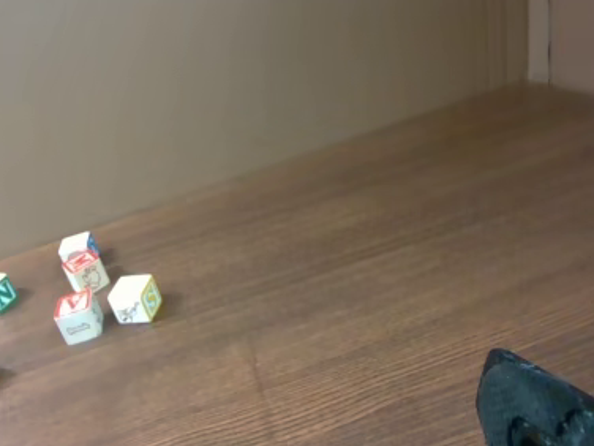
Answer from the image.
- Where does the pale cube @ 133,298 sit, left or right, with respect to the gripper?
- Left
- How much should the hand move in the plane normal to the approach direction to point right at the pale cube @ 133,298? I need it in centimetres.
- 8.3 cm to the left, 18.9 cm down
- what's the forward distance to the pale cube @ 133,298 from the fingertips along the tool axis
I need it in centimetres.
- 27.5 cm
